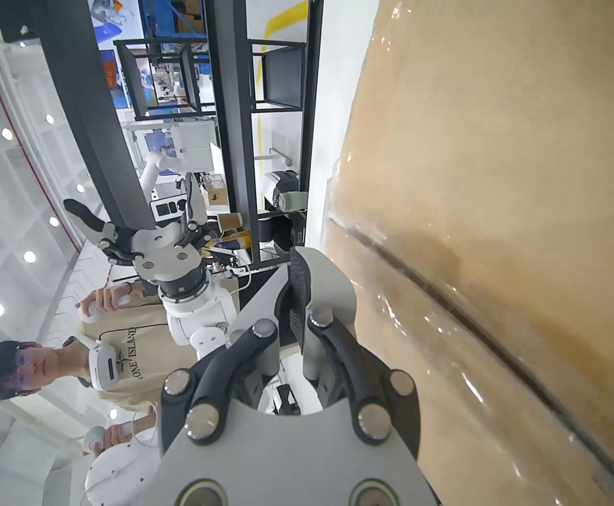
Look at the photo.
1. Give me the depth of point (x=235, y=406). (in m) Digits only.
0.060
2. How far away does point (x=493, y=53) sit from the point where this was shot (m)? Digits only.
0.059
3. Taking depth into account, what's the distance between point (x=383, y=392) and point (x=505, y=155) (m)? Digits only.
0.079
